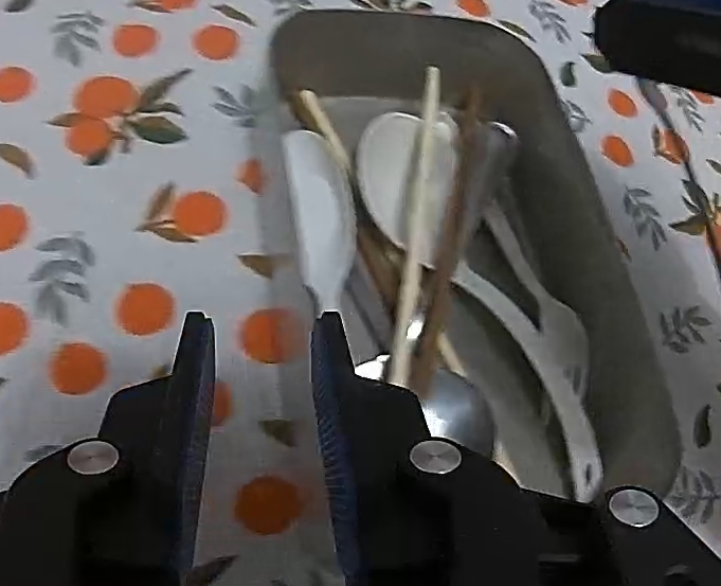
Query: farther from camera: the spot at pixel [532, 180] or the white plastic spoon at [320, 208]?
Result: The spot at pixel [532, 180] sits farther back.
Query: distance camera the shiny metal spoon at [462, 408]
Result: I'd say 23.4 cm.
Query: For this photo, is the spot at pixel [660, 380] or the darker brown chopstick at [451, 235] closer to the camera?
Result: Going with the spot at pixel [660, 380].
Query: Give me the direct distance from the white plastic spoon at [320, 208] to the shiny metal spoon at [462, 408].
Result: 9.1 cm
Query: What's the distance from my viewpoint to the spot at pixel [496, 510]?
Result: Close to 7.8 cm.
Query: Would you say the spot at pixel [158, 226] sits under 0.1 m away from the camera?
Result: No
